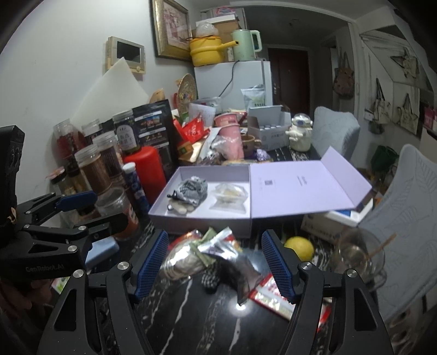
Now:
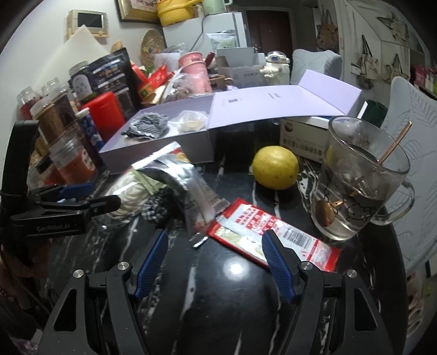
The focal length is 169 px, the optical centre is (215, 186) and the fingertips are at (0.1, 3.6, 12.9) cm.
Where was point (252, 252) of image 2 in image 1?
[278, 310]
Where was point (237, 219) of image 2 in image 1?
[269, 288]
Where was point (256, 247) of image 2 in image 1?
[280, 306]
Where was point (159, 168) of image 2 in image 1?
[219, 254]
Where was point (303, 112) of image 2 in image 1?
[324, 206]
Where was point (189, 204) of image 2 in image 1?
[242, 281]
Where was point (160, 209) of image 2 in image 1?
[216, 279]
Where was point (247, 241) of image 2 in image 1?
[275, 302]
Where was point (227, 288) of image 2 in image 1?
[261, 331]
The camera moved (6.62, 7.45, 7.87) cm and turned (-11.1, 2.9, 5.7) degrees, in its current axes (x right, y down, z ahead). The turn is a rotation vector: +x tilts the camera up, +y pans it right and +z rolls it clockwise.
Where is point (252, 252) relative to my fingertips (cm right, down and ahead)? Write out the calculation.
Same point in image 1: (278, 310)
Lens distortion: too large to triangulate
Depth ~ 15.2 cm
Right of the camera ~ 3.6 cm
Down from the camera ~ 6.4 cm
From the fingertips = (right, down, depth) - fingertips = (3.6, 6.4, 15.2) - (0.1, 3.6, 12.9) = (3.5, 2.8, 2.3) cm
Between the fingers? no
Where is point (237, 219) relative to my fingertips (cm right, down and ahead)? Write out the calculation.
Same point in image 1: (269, 288)
Lens distortion: too large to triangulate
Depth ~ 18.4 cm
Right of the camera = (x - centre x) * depth / focal length = (237 - 215) * 18.4 / 169 = 2.4 cm
Down from the camera = (y - centre y) * depth / focal length = (219 - 186) * 18.4 / 169 = 3.6 cm
From the fingertips = (right, down, depth) - fingertips = (2.4, 3.6, 18.4) - (0.1, 3.6, 12.9) = (2.3, 0.0, 5.5) cm
Between the fingers? no
